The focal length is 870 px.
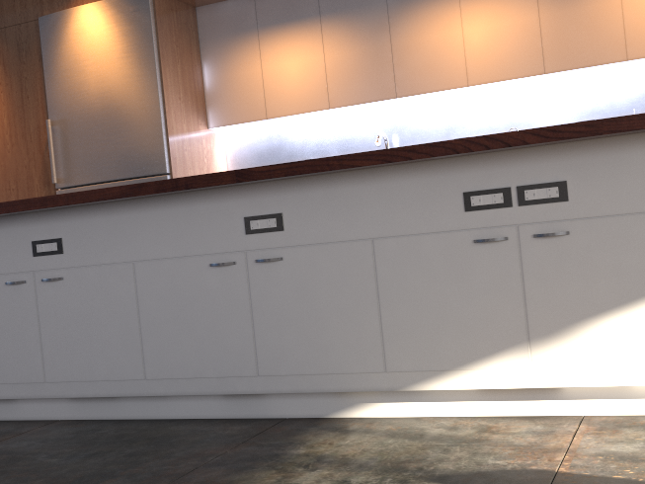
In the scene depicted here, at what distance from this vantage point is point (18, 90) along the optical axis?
20.9 ft

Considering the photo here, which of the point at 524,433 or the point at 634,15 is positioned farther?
the point at 634,15

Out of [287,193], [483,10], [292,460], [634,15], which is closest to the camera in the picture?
[292,460]

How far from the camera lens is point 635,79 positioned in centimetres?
549

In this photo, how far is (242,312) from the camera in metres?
3.36

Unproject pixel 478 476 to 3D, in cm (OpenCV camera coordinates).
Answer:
(42, 63, 237)

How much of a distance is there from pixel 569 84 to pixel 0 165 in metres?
4.10

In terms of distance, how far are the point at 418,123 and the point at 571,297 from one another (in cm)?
331

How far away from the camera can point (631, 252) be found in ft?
9.21

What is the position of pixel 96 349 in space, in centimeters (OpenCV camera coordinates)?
(-94, 45, 364)

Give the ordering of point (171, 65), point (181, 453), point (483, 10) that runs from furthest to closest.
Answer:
point (171, 65)
point (483, 10)
point (181, 453)

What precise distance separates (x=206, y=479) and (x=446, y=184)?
126 cm

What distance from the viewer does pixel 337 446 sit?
112 inches

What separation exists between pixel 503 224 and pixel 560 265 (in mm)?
230

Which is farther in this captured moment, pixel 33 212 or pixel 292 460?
pixel 33 212

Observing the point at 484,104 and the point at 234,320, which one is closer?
the point at 234,320

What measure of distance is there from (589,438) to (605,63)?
3280 millimetres

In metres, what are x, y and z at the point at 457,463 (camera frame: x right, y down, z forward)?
(0.39, 0.64, 2.52)

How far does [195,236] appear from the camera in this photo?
3427 mm

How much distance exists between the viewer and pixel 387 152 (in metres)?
2.98

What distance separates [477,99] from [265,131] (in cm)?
160

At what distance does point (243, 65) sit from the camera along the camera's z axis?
627cm

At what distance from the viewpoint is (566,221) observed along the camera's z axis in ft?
9.45
